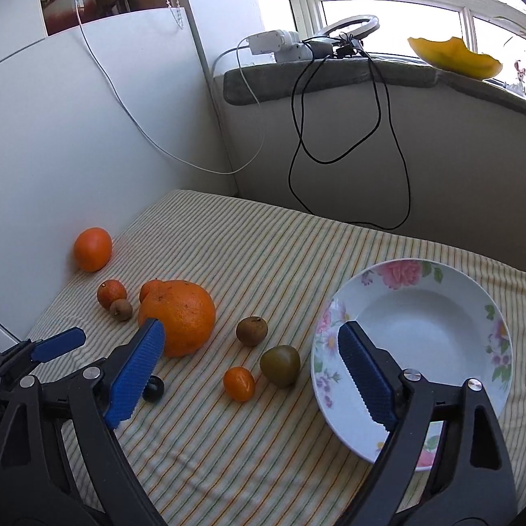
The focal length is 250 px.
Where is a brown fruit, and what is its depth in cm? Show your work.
Pixel: (252, 331)
Edge pixels: (240, 341), (264, 319)
Size in pixels = √((264 - 240)² + (341 - 319)²) = 33 px
Physical size ≈ 2.8 cm
Depth = focal length · physical size / size in pixels = 250 · 2.8 / 33 = 21.2 cm
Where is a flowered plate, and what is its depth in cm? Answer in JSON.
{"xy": [406, 269], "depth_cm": 19.2}
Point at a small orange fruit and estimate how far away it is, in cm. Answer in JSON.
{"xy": [238, 383], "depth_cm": 16.9}
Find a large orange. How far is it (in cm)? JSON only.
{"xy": [183, 316], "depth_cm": 19.1}
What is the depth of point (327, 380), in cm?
14.8
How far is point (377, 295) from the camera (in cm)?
19.2
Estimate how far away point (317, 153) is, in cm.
44.4
